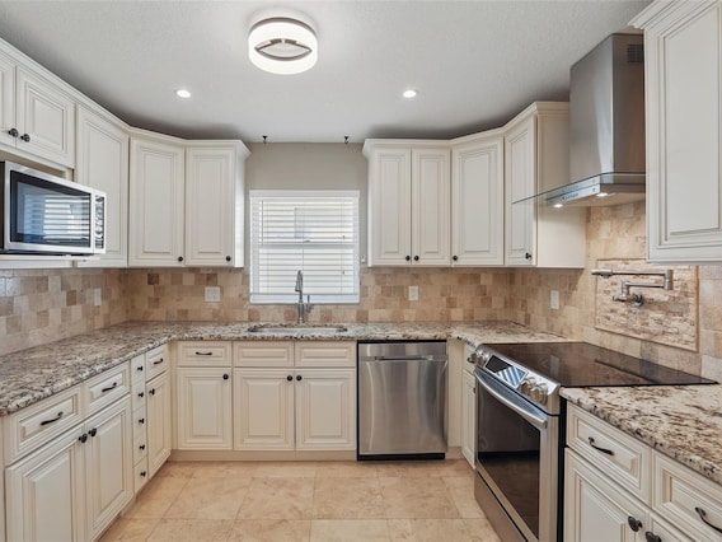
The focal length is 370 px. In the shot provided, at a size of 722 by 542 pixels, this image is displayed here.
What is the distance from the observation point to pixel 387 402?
264 cm

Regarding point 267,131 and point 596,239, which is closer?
point 596,239

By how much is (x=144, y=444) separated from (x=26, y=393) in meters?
1.04

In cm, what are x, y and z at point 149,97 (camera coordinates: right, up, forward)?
(-135, 111, 233)

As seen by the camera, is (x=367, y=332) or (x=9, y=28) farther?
(x=367, y=332)

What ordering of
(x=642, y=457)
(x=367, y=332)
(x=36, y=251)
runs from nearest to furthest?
(x=642, y=457) < (x=36, y=251) < (x=367, y=332)

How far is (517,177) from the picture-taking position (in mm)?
2582

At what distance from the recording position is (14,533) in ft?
4.18

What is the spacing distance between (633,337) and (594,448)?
920 mm

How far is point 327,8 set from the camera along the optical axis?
5.12 ft

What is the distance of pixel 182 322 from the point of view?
121 inches

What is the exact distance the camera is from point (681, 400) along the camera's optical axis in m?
1.38

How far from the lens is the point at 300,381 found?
8.59 feet

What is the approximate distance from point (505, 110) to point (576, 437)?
6.95 feet

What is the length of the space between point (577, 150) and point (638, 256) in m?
0.62

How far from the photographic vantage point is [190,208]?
2.83 m

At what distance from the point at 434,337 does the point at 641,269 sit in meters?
1.23

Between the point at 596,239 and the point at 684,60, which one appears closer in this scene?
the point at 684,60

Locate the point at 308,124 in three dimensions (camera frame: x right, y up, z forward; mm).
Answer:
(-400, 1102, 2797)

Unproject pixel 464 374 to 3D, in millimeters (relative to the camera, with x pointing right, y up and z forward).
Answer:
(714, -718, 2637)

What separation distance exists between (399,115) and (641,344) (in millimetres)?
1991

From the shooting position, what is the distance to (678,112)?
1.35 m

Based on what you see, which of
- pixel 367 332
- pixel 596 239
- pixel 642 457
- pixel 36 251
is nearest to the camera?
pixel 642 457
